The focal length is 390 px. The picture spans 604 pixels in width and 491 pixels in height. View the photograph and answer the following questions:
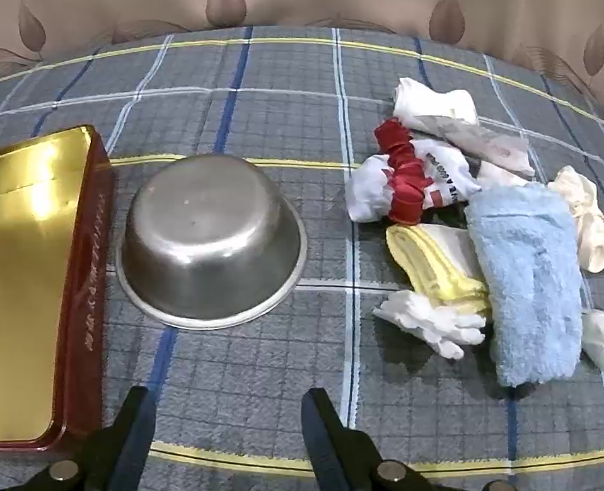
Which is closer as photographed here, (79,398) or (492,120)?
(79,398)

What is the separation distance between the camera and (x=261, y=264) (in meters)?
0.217

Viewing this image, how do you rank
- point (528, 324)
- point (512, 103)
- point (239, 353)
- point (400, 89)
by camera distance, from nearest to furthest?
1. point (528, 324)
2. point (239, 353)
3. point (400, 89)
4. point (512, 103)

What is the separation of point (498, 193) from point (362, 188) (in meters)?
0.089

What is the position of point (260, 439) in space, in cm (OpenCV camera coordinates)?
(-1.8, 9.8, 17.8)

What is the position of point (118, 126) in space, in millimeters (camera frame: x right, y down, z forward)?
(-168, -118, 324)

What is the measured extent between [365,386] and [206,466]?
94mm

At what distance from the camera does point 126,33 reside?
1.415ft

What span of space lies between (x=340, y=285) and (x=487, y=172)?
0.129 m

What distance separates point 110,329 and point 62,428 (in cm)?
8.3

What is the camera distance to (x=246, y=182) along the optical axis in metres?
0.229

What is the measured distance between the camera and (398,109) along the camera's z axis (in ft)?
1.101

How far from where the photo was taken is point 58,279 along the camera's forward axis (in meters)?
0.222

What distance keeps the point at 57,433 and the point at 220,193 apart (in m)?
0.157

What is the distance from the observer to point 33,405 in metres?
0.172

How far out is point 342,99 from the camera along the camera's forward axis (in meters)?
0.364

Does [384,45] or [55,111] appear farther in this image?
[384,45]

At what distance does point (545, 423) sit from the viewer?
0.615 feet

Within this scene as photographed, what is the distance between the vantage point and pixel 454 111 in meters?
0.330

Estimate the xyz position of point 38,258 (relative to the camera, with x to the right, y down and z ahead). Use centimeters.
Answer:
(-18.9, 0.5, 23.2)

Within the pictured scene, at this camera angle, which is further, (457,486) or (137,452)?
(457,486)

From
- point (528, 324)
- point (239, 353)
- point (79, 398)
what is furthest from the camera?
point (239, 353)

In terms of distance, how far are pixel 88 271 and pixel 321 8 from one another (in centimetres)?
41.7
